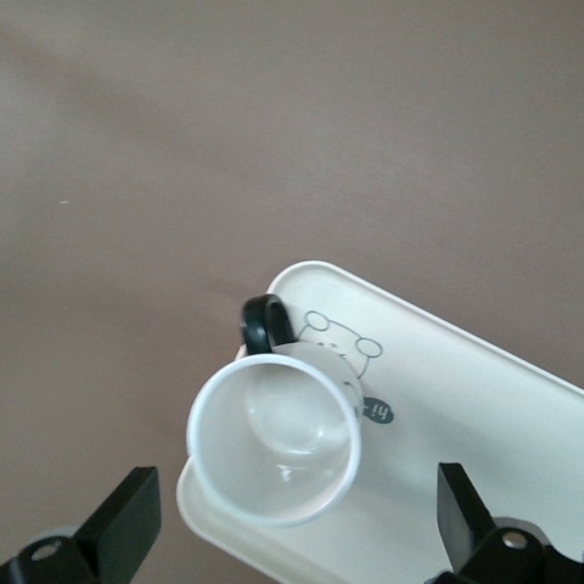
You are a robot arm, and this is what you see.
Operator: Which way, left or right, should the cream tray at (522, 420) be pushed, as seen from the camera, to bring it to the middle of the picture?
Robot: left
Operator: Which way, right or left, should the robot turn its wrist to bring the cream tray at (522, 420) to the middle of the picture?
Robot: right
